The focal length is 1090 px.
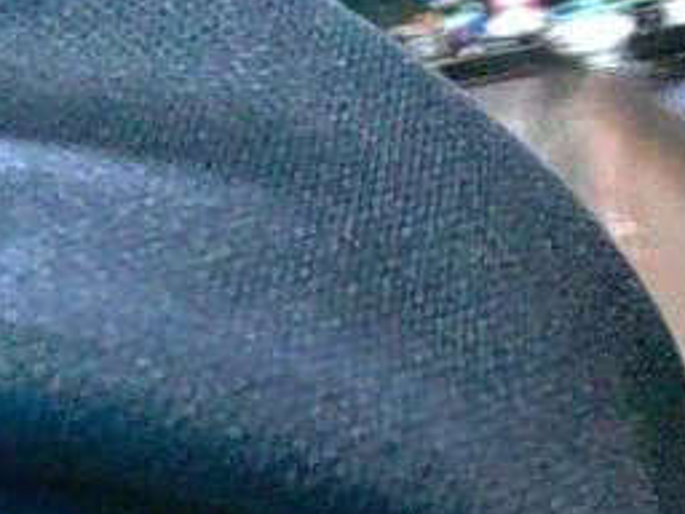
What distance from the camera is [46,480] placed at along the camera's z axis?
0.059 meters

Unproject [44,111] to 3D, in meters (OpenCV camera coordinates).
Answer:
(-0.016, -0.008, 0.063)

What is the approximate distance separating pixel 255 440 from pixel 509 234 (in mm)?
20

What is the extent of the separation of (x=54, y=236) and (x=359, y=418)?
0.060 feet

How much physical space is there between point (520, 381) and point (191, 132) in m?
0.023

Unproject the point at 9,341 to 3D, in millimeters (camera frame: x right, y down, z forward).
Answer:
(-16, 4, 56)

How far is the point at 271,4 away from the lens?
66mm

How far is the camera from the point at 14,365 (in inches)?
2.20

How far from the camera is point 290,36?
0.065 meters

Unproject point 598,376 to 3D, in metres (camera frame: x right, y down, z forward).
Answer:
(0.016, 0.007, 0.065)

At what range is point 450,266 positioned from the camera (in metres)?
0.062

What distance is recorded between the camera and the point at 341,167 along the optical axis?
0.062 meters

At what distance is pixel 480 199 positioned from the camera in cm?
6.5

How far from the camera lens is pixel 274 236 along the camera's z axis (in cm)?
6.0

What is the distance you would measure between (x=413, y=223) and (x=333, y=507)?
17 millimetres

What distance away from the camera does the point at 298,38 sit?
0.214ft

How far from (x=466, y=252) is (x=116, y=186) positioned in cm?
2.0
